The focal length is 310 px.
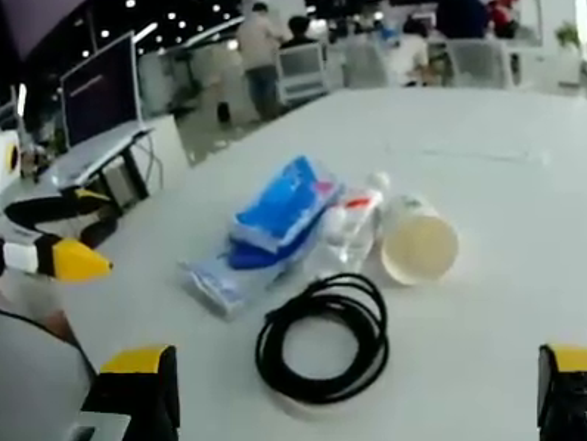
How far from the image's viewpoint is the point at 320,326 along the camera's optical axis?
262 millimetres

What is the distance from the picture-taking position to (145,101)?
474.5 cm

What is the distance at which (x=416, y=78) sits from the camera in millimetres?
2291

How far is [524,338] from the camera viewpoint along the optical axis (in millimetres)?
181

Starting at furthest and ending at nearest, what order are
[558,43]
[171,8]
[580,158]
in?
[171,8], [558,43], [580,158]

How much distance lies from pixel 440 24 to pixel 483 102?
1948 millimetres

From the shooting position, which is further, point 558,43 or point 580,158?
point 558,43

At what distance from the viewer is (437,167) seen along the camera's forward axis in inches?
17.67

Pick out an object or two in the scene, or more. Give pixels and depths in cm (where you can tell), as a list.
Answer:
- cable [323,334]
- paper cup [418,245]: 25.6 cm

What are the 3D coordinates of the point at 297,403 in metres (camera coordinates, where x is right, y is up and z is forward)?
(-0.003, -0.135, 0.205)

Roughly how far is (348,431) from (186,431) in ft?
0.42

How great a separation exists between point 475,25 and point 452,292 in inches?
98.36

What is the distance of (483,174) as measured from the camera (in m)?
0.40

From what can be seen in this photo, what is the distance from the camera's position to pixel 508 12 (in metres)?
3.52

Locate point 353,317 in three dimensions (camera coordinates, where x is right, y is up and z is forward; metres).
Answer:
(0.048, -0.082, 0.250)

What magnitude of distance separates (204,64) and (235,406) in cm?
578.7

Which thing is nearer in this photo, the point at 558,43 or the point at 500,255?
the point at 500,255

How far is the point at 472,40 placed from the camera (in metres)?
1.51
